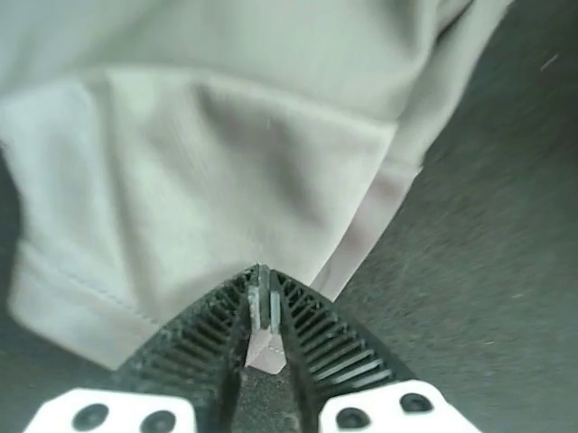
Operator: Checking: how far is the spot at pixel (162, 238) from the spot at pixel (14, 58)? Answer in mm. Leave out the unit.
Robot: 75
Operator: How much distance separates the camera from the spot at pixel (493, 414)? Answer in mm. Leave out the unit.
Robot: 187
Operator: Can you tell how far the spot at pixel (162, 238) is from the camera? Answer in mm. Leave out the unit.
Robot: 145
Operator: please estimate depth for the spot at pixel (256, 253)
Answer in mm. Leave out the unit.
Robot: 145
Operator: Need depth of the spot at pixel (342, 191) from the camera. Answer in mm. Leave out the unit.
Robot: 137
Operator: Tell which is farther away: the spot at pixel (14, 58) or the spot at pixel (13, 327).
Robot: spot at pixel (13, 327)
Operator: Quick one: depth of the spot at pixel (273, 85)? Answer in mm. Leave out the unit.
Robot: 128
